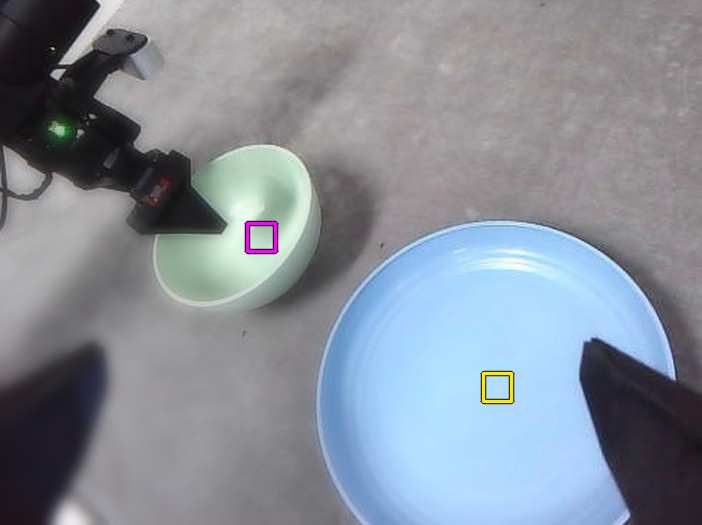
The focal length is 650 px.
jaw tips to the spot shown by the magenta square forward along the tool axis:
36.4 centimetres
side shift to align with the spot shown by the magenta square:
6.4 centimetres left
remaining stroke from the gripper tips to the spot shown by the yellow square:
20.4 centimetres
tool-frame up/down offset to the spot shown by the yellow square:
15.9 centimetres down
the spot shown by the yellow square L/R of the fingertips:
right
